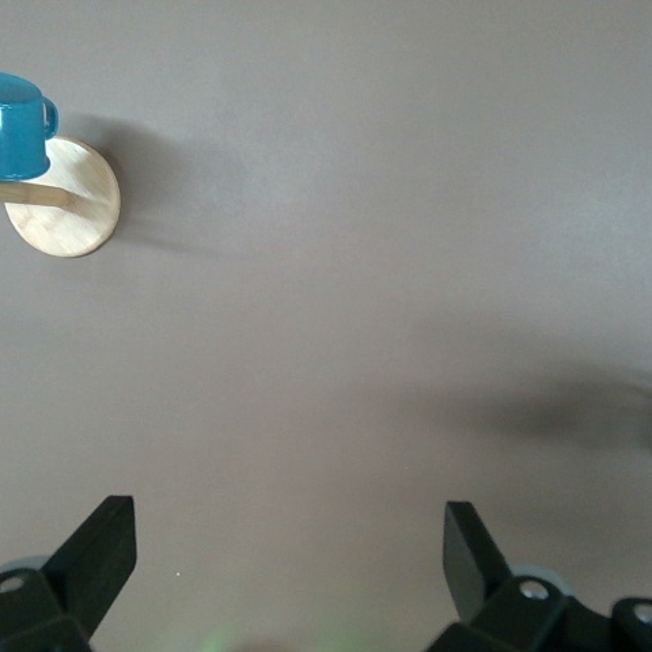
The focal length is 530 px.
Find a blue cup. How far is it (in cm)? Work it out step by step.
Location: (7, 121)
Edges: (6, 74), (6, 179)
Size in pixels = 179 - 74 = 105 px
Actual size ≈ 8.9 cm
Distance from the camera = focal length · actual size / size in pixels = 530 · 8.9 / 105 = 44.9 cm
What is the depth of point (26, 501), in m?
0.669
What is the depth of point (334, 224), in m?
0.583
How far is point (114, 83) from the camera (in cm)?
56.8
